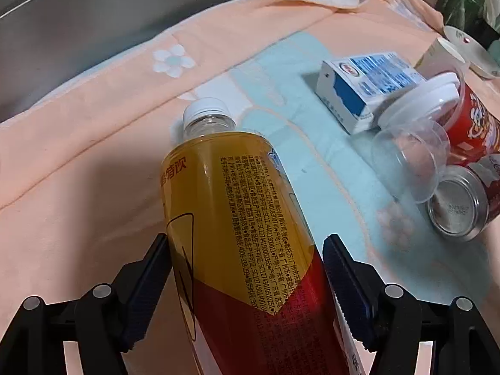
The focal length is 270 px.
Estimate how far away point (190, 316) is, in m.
0.09
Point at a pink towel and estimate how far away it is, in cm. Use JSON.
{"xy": [49, 200], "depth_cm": 16.0}
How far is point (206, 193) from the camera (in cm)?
10.2
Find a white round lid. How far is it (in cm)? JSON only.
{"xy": [206, 106], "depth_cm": 15.1}
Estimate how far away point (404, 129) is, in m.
0.18
